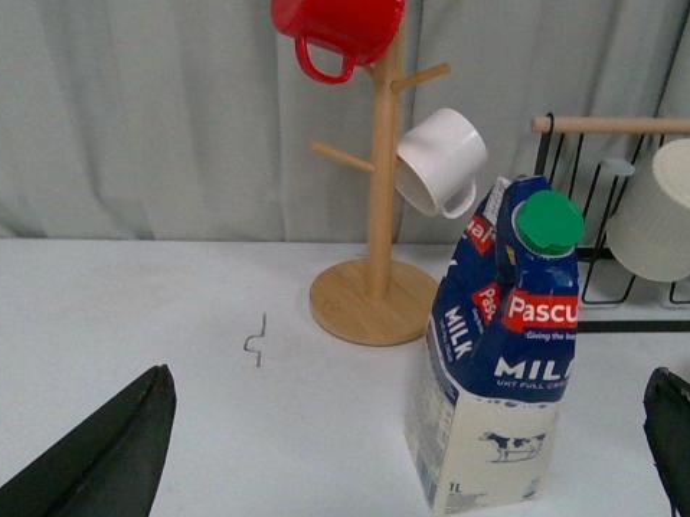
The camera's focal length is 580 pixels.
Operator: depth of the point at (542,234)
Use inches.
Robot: 10.5 in
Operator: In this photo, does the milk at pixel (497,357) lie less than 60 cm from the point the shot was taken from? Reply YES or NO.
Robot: YES
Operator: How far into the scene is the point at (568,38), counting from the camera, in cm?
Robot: 50.8 cm
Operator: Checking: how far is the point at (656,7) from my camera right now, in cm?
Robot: 48.4 cm
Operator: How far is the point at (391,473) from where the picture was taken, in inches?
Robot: 15.6 in
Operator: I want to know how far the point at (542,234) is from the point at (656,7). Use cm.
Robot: 34.5 cm
